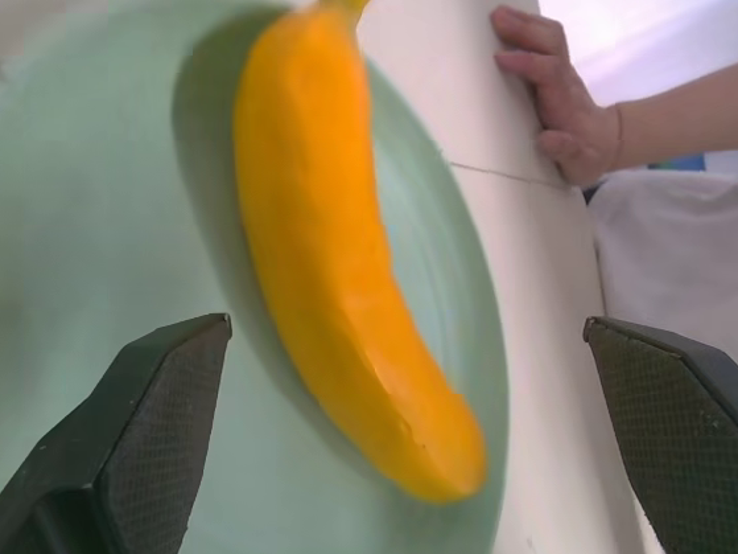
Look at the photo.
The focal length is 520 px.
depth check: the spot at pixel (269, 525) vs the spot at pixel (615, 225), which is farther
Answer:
the spot at pixel (615, 225)
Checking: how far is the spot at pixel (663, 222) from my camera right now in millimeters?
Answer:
505 millimetres
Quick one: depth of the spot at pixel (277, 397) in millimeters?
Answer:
154 millimetres
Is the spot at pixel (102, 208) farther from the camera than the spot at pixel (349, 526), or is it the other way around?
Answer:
the spot at pixel (349, 526)
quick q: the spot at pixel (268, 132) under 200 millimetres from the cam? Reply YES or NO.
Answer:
YES
